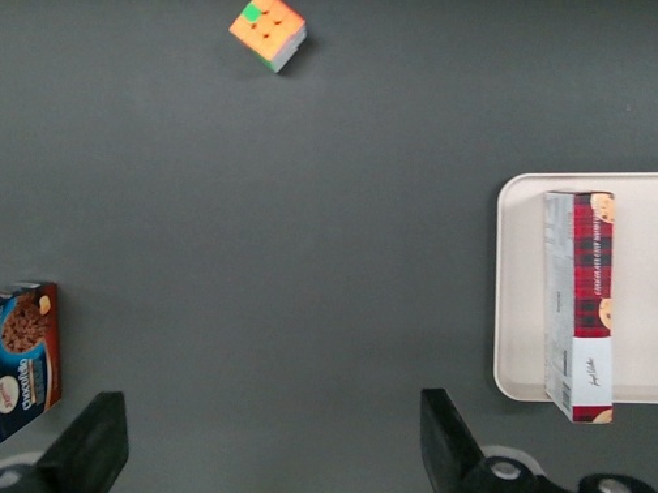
- the surface at <124, 381> camera distance: 24.8 inches
- the surface at <280, 330> distance from lens: 24.2 inches
- the surface at <20, 72> depth (from camera): 23.2 inches
- measured distance the surface at <367, 140> to the surface at <509, 484>: 20.2 inches
- measured depth of the surface at <595, 132>: 22.7 inches
